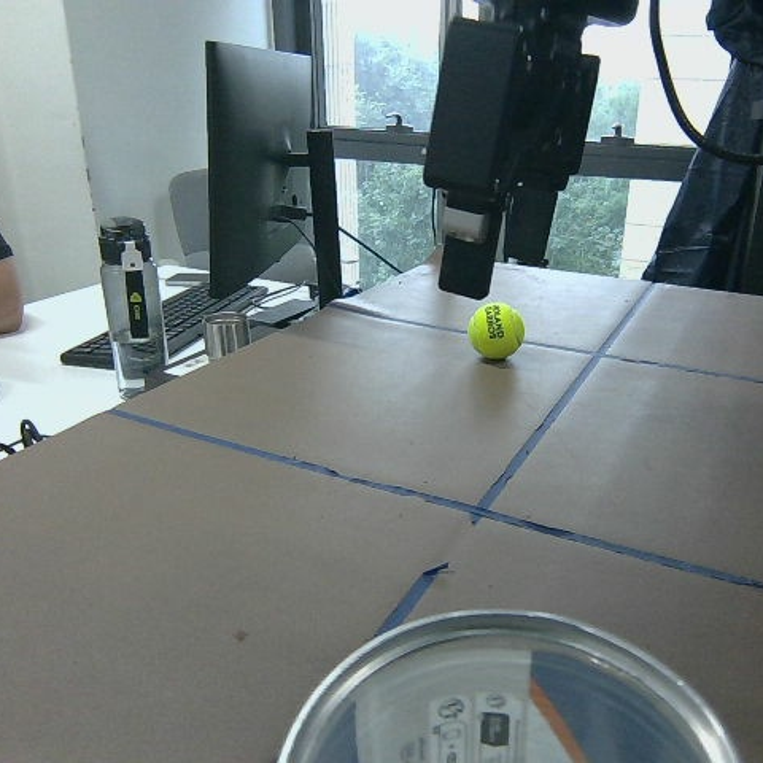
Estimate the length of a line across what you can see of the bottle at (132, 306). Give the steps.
Real size ≈ 6.5 cm
Edges: (107, 310), (160, 302)
Size in pixels = sqrt((160 - 107)^2 + (310 - 302)^2) = 54 px
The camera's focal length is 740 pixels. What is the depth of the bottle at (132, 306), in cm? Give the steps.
Depth = focal length * real size / size in pixels = 740 * 6.5 / 54 = 89.1 cm
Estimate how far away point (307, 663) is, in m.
0.43
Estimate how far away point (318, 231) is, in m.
1.21
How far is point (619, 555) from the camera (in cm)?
53.9
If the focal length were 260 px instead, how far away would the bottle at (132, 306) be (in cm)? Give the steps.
Depth = focal length * real size / size in pixels = 260 * 6.5 / 54 = 31.3 cm
